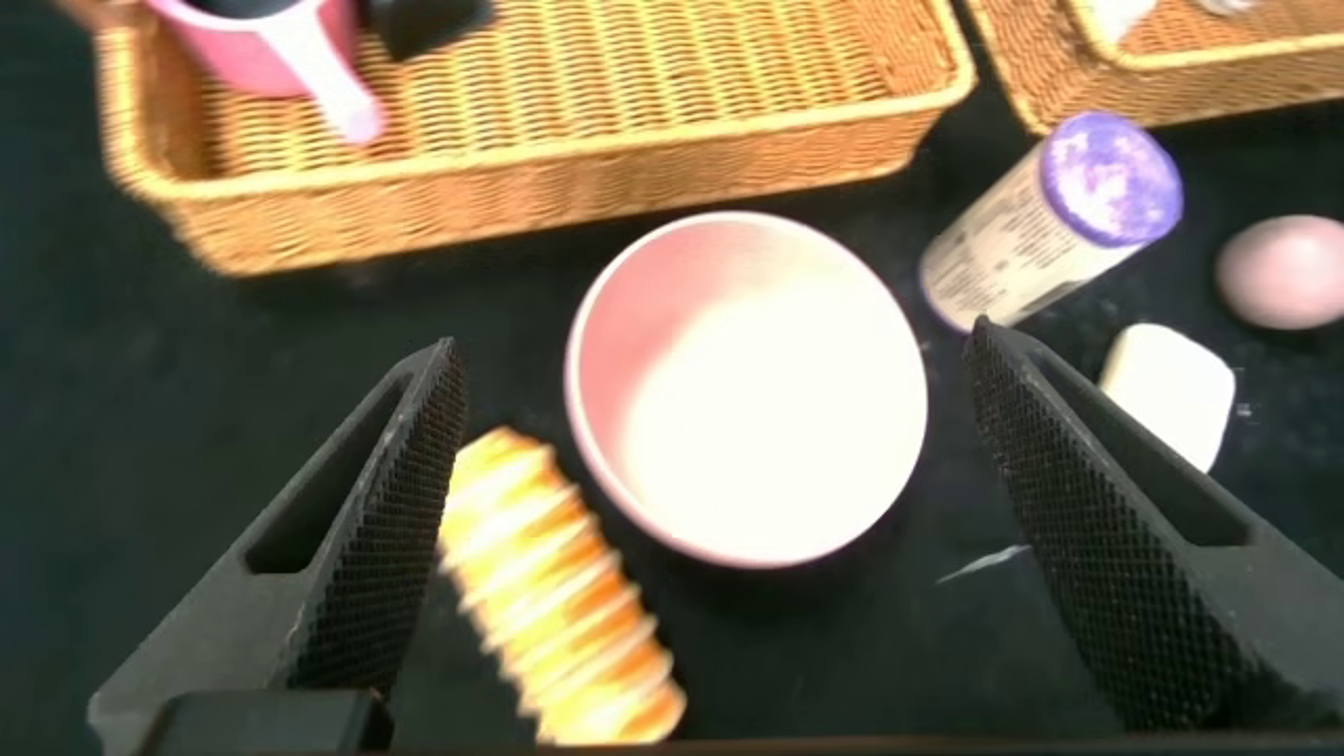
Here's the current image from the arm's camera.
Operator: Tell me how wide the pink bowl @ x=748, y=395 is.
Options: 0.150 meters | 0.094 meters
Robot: 0.150 meters
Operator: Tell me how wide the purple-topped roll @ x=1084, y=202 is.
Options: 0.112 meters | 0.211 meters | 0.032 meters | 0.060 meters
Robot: 0.060 meters
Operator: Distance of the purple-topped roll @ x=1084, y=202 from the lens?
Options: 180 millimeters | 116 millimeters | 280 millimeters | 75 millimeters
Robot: 280 millimeters
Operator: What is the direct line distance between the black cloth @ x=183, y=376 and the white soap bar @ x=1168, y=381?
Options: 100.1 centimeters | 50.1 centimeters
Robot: 50.1 centimeters
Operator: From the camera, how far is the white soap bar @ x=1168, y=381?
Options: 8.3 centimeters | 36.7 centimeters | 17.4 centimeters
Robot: 36.7 centimeters
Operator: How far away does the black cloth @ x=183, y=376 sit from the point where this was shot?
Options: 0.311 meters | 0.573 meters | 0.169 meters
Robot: 0.311 meters
